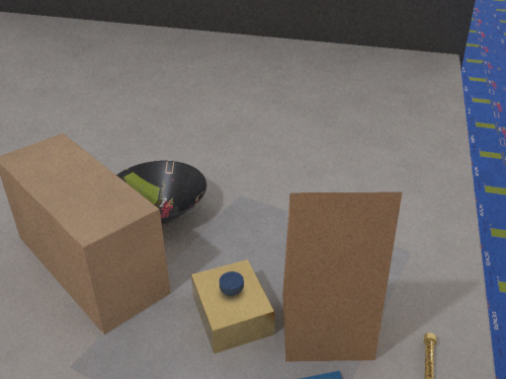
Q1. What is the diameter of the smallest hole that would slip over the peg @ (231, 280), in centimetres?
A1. About 2.5 cm.

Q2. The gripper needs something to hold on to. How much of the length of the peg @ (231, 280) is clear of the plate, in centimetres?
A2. About 0.8 cm.

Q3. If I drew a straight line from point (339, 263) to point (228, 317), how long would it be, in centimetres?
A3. About 13.5 cm.

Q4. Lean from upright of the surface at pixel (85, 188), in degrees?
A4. About 90°.

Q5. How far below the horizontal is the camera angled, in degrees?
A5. About 36°.

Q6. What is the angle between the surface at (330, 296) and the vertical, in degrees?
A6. About 0°.

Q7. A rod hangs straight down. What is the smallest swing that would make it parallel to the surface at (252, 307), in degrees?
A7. About 90°.

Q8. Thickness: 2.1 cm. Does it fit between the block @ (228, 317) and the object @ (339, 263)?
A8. No.

